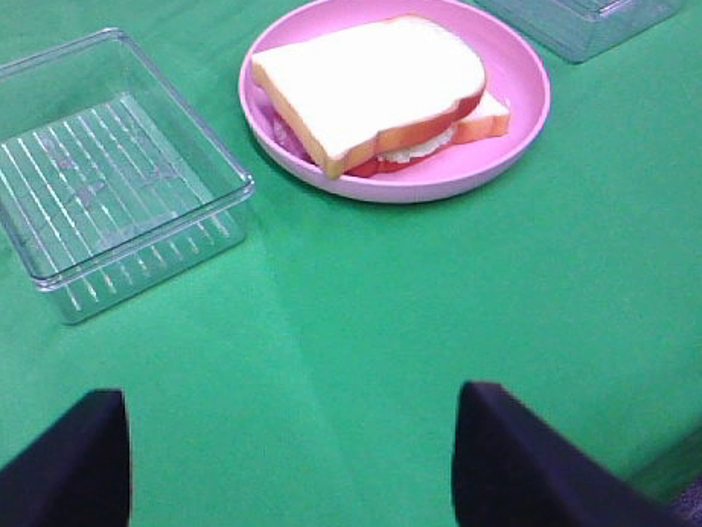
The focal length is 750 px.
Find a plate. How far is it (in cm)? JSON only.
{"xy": [454, 171], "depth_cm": 49.1}
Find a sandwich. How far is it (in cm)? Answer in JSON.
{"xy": [376, 95], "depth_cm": 48.2}
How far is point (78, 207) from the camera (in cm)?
48.4
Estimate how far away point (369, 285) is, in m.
0.441
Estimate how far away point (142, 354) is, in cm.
41.4
